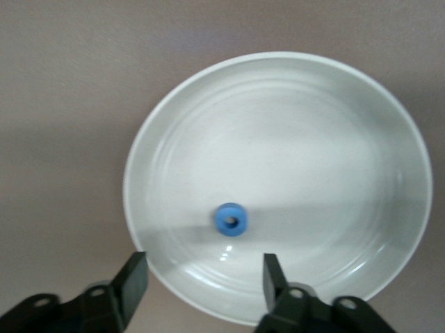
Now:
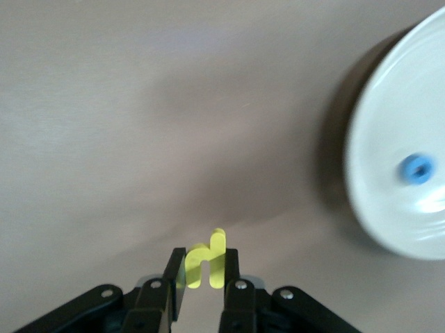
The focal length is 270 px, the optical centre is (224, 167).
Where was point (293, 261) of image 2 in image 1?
[86, 252]
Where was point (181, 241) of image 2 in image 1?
out of view
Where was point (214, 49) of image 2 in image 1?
[35, 16]
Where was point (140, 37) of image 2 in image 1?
out of view
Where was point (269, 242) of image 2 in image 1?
[65, 224]
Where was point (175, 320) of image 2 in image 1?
on the gripper
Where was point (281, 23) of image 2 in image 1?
[107, 14]
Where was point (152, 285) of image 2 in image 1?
on the gripper
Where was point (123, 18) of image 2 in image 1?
out of view
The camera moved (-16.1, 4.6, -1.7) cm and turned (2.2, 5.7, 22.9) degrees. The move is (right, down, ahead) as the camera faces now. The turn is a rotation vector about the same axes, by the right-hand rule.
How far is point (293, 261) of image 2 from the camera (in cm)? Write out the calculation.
Same point in image 1: (86, 252)
Lens distortion: small
With the camera's turn undone = (86, 252) rotated by (-2.2, -5.7, -22.9) degrees = (99, 324)
Shift in x = 99 - 293 = -194 px
Pixels from centre = 99 - 224 = -125 px
Depth = (focal length × move right - pixels from centre × move ahead) / shift = (270 × (-16.1) - (-125) × (-1.7)) / (-194) = (-4347 - 212.5) / (-194) = -4559.5 / (-194) = 23.5 cm
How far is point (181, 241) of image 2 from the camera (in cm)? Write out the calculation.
Same point in image 1: out of view, so can't triangulate
Estimated depth ≈ 21.5 cm
